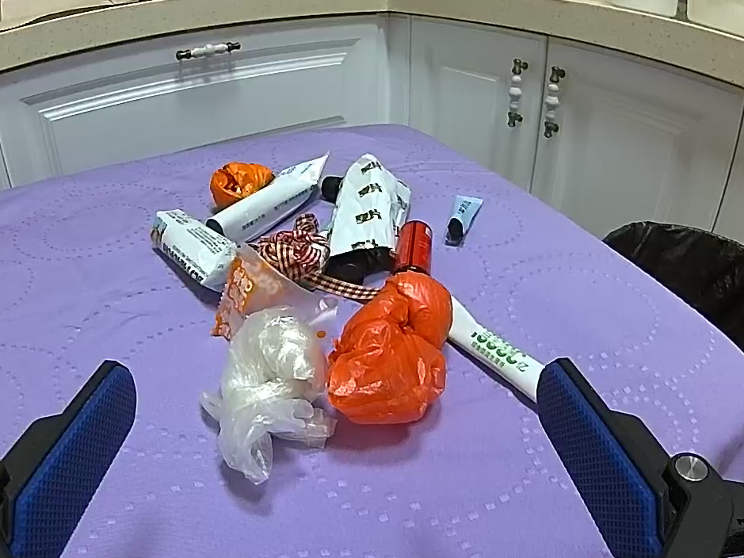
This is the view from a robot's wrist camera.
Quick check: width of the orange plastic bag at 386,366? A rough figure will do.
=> The orange plastic bag at 386,366: about 5 centimeters.
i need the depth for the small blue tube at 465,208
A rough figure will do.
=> Maybe 37 centimeters.
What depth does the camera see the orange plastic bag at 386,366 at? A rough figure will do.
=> That's 20 centimeters.
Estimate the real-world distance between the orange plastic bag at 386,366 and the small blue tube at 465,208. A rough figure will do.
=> Close to 20 centimeters.
